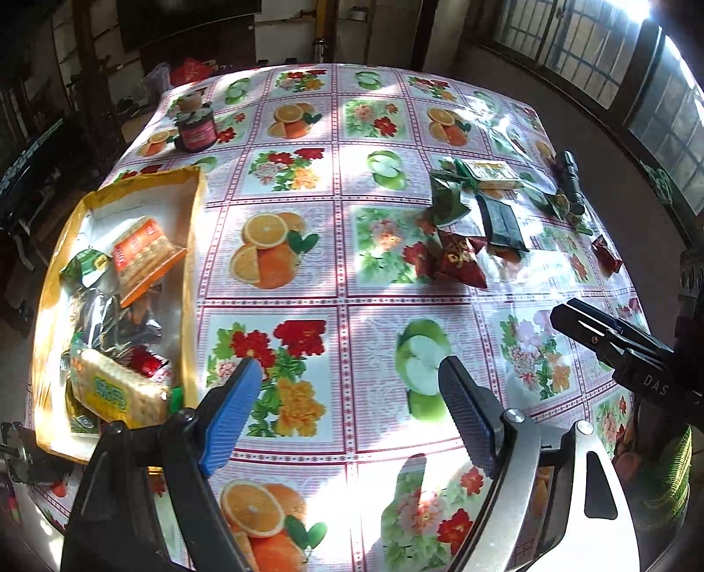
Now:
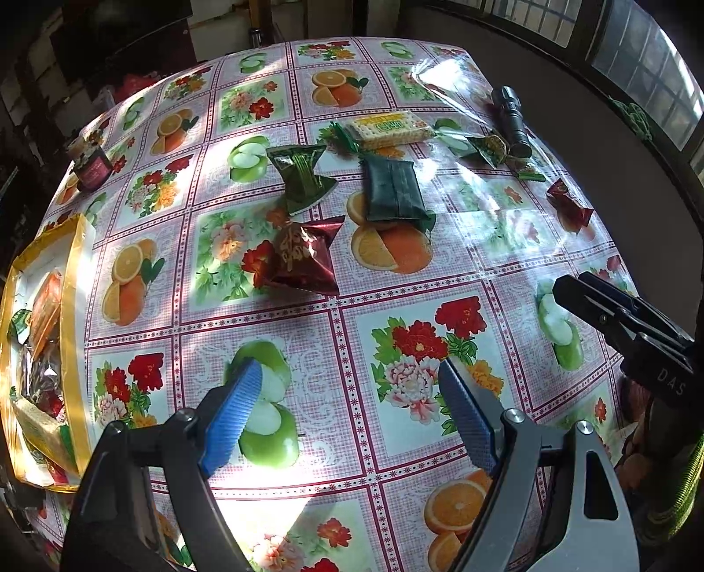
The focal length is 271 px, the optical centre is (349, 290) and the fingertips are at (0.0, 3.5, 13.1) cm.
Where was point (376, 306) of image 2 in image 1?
[500, 306]
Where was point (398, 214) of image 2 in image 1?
[509, 243]
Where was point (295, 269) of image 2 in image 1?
[463, 267]
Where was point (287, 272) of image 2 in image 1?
[455, 268]
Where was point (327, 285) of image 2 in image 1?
[481, 284]
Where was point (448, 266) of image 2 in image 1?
[538, 286]
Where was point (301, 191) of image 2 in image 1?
[447, 210]
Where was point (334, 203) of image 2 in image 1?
[464, 225]
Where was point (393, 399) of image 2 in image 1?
[514, 371]
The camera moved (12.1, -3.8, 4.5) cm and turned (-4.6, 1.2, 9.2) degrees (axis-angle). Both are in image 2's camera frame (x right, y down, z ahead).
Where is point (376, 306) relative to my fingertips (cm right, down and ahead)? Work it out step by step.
Same point in image 1: (500, 306)
Lens distortion: too large to triangulate
Depth by eye ≈ 18.8 cm
Right of the camera = (x - centre x) × depth / focal length = (376 - 349) × 18.8 / 271 = 1.9 cm
Down from the camera = (y - centre y) × depth / focal length = (306 - 290) × 18.8 / 271 = 1.1 cm
From the fingertips = (right, down, depth) - fingertips = (1.9, 1.1, 18.8) - (0.0, 3.5, 13.1) = (1.9, -2.4, 5.7) cm
Between the fingers? no
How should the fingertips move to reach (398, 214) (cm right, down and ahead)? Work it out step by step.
Same point in image 1: (509, 243)
Lens distortion: too large to triangulate
Depth by eye ≈ 21.4 cm
Right of the camera ≈ 4.0 cm
Down from the camera ≈ -6.3 cm
From the fingertips = (right, down, depth) - fingertips = (4.0, -6.3, 21.4) - (0.0, 3.5, 13.1) = (4.0, -9.8, 8.3) cm
Between the fingers? no
